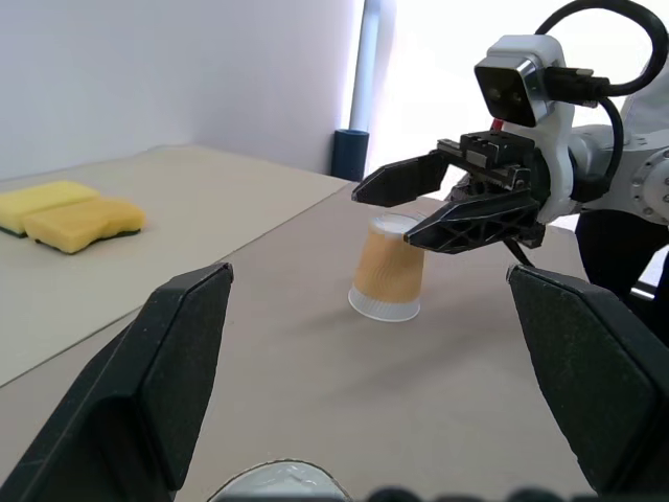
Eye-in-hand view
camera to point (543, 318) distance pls Approx. 87 mm
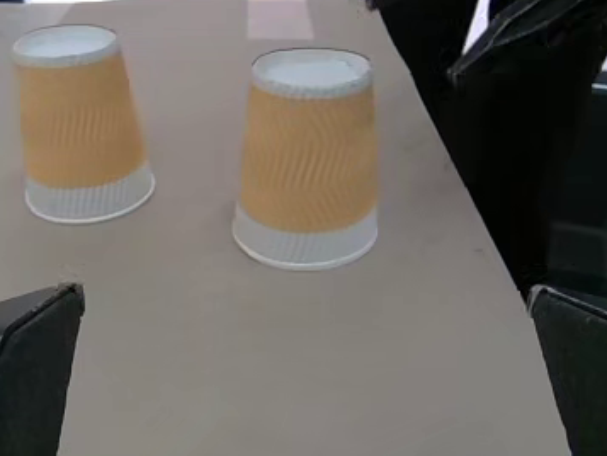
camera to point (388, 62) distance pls Approx. 556 mm
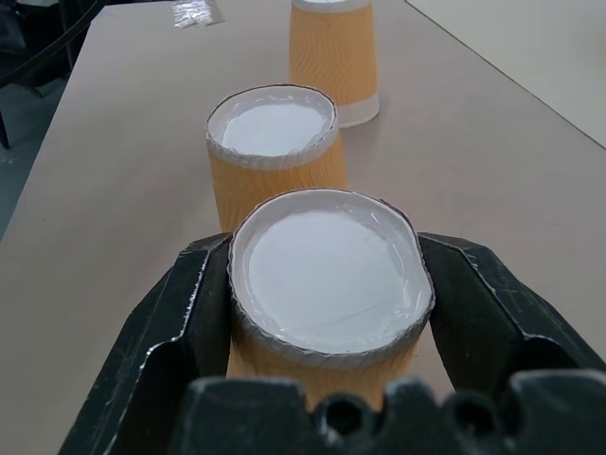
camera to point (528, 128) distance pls Approx. 279 mm
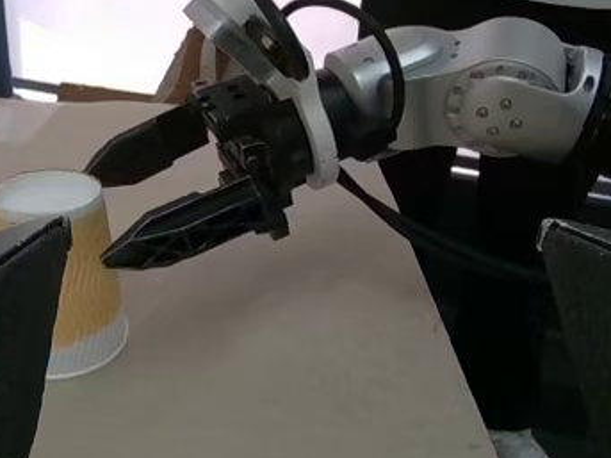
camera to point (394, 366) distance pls Approx. 358 mm
